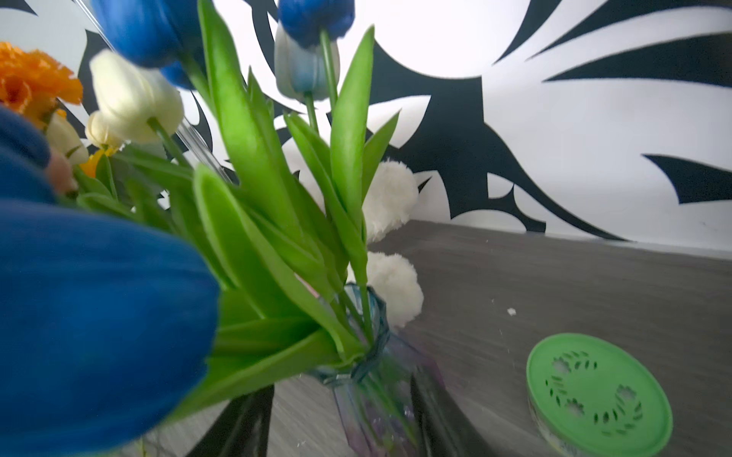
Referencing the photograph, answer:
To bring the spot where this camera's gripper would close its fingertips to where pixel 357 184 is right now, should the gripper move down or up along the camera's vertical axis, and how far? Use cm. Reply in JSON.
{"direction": "up", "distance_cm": 7.3}

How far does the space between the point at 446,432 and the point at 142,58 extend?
0.137m

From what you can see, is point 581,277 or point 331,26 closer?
point 331,26

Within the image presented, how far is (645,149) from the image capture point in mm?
231

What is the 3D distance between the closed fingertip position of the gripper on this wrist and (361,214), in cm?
7.5

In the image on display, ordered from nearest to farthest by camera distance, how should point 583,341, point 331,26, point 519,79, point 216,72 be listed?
point 216,72
point 331,26
point 583,341
point 519,79

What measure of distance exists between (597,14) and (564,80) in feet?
0.145

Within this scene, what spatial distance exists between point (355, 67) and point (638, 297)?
31.0 cm

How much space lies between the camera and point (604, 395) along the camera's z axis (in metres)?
0.159

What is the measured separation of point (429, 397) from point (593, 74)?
0.291 meters

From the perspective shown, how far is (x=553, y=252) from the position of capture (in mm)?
290

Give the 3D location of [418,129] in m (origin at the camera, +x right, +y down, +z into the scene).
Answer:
(0.088, -0.125, 0.340)

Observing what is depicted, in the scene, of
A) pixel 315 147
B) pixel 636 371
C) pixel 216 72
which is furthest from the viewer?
pixel 636 371

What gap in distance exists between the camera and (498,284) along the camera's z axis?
0.289m

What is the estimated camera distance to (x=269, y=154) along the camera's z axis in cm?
10.1

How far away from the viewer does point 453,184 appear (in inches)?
14.25

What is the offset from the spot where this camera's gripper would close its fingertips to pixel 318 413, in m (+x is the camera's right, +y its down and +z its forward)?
(-0.036, 0.128, 0.171)

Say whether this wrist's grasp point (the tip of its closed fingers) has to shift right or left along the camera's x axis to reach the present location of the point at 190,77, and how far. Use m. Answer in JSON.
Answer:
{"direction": "left", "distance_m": 0.058}

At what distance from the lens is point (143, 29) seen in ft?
0.257

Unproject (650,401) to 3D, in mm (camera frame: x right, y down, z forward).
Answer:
(174, 93, 149)

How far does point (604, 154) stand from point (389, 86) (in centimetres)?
23.7

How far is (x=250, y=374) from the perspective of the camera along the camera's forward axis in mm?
69

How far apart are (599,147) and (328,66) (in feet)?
0.923

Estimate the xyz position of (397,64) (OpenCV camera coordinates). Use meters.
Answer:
(0.053, -0.183, 0.302)

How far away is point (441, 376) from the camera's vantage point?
24.4 centimetres

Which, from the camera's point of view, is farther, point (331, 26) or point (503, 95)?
point (503, 95)

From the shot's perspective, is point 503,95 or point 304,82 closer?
point 304,82
